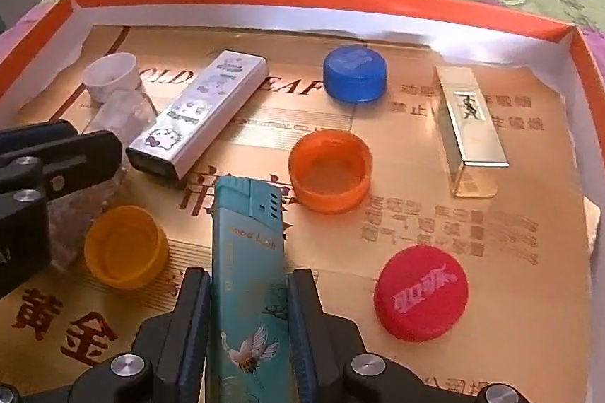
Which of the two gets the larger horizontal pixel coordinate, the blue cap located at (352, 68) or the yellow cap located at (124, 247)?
The blue cap
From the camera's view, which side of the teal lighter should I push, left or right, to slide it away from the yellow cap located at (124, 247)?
Left
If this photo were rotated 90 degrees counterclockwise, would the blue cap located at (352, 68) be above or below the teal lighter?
Above
